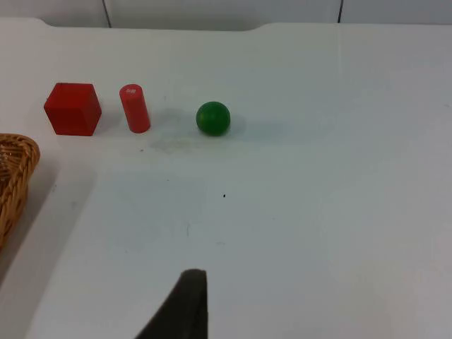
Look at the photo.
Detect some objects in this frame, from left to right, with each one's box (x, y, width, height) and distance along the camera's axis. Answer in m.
1. red cube: [44, 83, 58, 53]; 0.539 m
2. red cylinder: [119, 84, 31, 49]; 0.532 m
3. green ball: [196, 102, 34, 34]; 0.540 m

